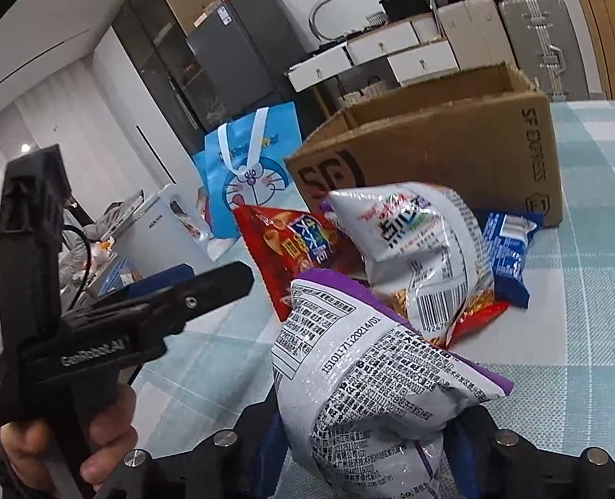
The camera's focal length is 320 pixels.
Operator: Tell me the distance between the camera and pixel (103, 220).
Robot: Roughly 7 feet.
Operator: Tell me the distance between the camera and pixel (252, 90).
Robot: Roughly 9 feet.
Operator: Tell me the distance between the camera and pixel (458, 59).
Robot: Roughly 5 feet.
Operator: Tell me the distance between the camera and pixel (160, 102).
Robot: Roughly 11 feet.
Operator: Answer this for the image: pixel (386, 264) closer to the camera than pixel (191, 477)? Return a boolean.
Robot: False
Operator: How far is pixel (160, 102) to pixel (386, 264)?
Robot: Roughly 13 feet.
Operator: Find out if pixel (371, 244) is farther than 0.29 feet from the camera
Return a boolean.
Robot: True
